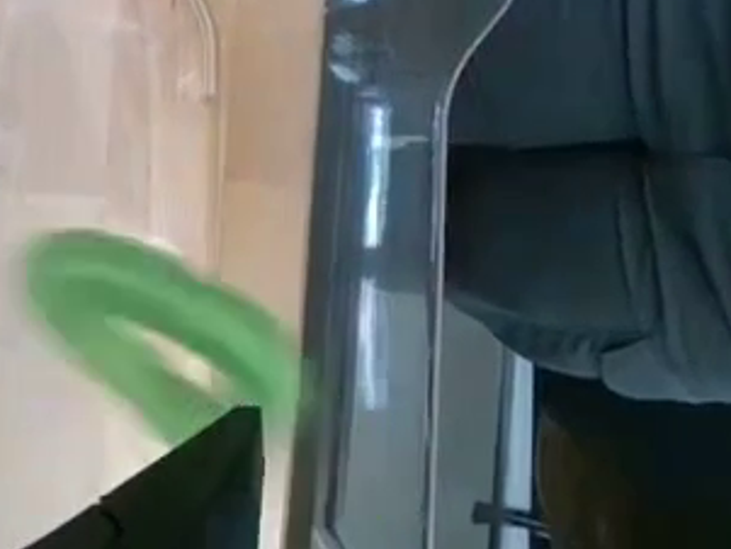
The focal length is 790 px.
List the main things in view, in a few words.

Green object, black gripper tip, wooden surface, glossy dark panel, dark fabric

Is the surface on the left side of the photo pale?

Yes, the surface on the left is pale.

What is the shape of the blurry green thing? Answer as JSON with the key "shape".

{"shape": "elongated loop"}

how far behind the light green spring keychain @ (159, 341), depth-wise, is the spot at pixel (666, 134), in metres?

How much farther the spot at pixel (666, 134) is than the light green spring keychain @ (159, 341) from the camera: 0.361 meters.

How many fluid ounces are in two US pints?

Two US pints make 32 US fluid ounces.

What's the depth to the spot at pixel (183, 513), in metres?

The depth of the spot at pixel (183, 513) is 0.070 meters.

